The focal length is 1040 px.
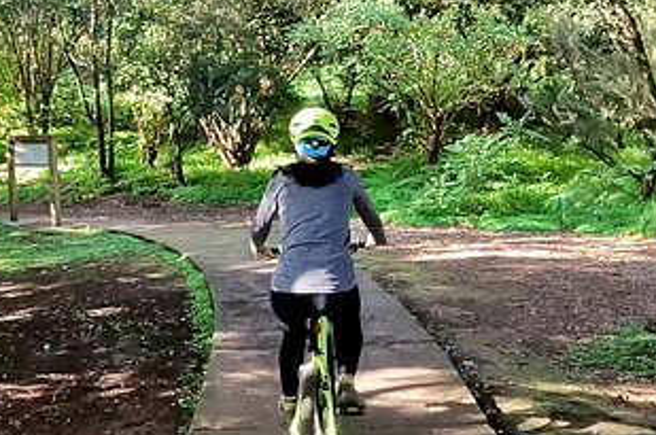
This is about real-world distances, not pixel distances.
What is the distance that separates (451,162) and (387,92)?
3625 mm

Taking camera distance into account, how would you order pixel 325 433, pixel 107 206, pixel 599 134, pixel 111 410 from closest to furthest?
pixel 325 433
pixel 111 410
pixel 599 134
pixel 107 206

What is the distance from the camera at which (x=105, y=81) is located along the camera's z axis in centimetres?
2460

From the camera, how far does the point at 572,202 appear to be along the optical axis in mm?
17971

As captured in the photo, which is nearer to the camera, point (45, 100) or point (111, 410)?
point (111, 410)

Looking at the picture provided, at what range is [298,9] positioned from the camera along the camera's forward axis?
21023 millimetres

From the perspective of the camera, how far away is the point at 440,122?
855 inches

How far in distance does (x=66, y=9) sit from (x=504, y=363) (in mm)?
13471

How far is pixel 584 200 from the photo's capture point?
18.1 metres

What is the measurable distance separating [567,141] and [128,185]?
31.7ft

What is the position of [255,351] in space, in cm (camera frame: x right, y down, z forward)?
(-51, 95, 738)

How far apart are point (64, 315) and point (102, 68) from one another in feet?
44.4

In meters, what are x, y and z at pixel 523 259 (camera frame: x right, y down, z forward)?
(2.43, 0.52, 12.99)

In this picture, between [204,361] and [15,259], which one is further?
[15,259]

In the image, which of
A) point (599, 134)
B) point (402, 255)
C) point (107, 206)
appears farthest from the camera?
point (107, 206)

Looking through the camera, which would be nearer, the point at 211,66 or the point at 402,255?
the point at 402,255

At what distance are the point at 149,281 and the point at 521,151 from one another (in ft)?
40.2

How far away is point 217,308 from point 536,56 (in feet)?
41.4

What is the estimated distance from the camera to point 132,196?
22161 mm

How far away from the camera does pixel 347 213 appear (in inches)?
189

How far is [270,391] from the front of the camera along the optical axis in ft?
20.4

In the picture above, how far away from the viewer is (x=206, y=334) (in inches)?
330

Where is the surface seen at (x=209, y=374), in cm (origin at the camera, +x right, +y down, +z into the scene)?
(-76, 101, 667)
